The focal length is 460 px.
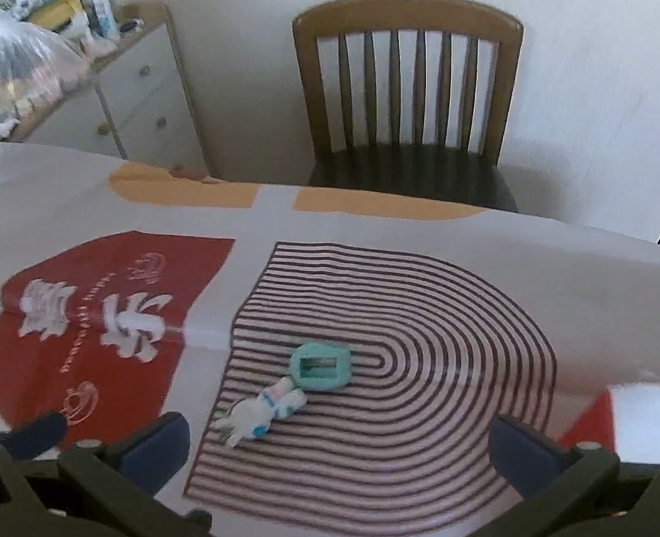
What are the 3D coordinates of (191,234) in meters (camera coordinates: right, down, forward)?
(-0.123, -0.032, 0.400)

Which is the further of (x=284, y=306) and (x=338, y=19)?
(x=338, y=19)

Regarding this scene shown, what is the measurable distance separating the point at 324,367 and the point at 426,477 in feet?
0.30

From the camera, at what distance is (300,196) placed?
0.42 m

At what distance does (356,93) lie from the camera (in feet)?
3.17

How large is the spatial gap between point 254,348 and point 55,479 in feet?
0.76

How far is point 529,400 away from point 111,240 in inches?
14.92

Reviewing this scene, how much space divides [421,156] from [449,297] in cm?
74.6

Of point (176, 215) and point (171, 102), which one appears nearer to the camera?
point (176, 215)

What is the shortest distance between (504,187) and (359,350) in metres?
0.76

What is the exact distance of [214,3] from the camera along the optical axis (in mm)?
889

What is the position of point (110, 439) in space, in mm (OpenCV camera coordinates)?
(-149, 112, 271)

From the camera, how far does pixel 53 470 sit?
0.237 feet

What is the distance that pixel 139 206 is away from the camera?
0.44 metres

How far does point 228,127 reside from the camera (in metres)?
1.14

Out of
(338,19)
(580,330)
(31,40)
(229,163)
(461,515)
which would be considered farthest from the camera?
(229,163)

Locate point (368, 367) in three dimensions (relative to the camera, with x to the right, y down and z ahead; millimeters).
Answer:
(24, 63, 288)

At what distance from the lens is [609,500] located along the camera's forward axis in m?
0.07

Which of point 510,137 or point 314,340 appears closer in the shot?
point 314,340

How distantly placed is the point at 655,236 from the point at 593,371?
3.664 ft

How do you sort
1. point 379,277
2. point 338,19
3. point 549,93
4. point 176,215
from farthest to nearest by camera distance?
point 549,93, point 338,19, point 176,215, point 379,277

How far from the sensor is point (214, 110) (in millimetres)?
1106

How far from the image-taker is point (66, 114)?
26.25 inches
